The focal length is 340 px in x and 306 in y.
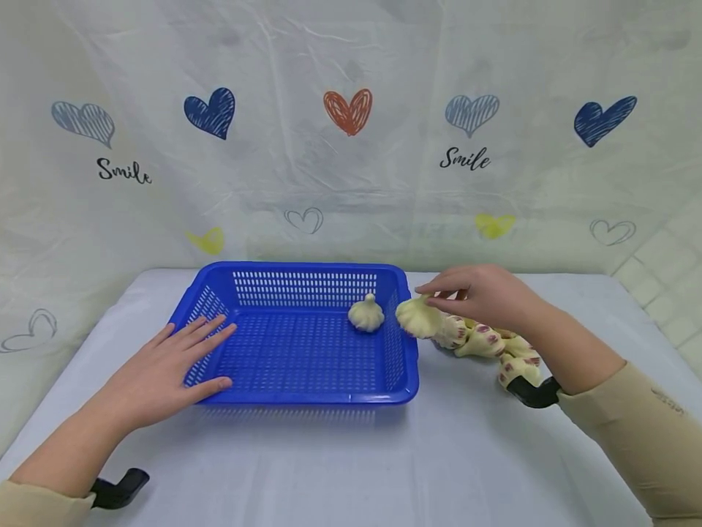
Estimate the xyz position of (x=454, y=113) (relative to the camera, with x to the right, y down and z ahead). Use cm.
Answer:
(16.6, -26.6, 54.1)

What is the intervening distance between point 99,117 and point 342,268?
0.414m

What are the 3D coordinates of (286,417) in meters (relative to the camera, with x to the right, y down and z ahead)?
(-0.091, 0.244, 0.498)

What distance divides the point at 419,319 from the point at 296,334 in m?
0.256

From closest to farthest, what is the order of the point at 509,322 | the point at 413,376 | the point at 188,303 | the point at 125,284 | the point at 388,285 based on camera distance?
the point at 509,322, the point at 413,376, the point at 188,303, the point at 388,285, the point at 125,284

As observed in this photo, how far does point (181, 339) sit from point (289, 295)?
0.216 m

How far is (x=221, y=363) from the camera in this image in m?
0.563

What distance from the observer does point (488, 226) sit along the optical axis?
2.265ft

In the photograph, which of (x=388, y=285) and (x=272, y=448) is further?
(x=388, y=285)

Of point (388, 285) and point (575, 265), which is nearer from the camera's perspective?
point (388, 285)

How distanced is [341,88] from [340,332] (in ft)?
1.437

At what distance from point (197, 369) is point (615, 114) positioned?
30.41 inches

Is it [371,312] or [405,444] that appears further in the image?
[371,312]

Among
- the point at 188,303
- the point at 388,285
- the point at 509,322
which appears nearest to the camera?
the point at 509,322

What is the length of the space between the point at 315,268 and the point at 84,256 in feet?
1.286

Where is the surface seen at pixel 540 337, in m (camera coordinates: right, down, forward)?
(0.198, 0.086, 0.348)

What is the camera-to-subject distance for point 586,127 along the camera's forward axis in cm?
53.2

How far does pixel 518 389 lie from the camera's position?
0.390 meters

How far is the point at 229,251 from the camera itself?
70.4 cm

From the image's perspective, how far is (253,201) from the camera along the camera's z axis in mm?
688

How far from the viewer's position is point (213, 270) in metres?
0.600

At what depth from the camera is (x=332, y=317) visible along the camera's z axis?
0.633m

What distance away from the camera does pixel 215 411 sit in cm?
50.5
